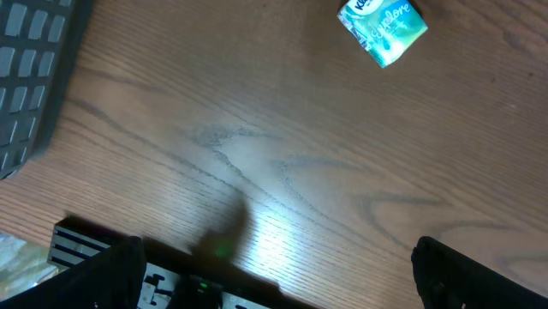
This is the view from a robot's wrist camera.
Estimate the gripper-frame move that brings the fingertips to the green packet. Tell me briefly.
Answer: 0.107 metres right, 0.068 metres up and 0.226 metres forward.
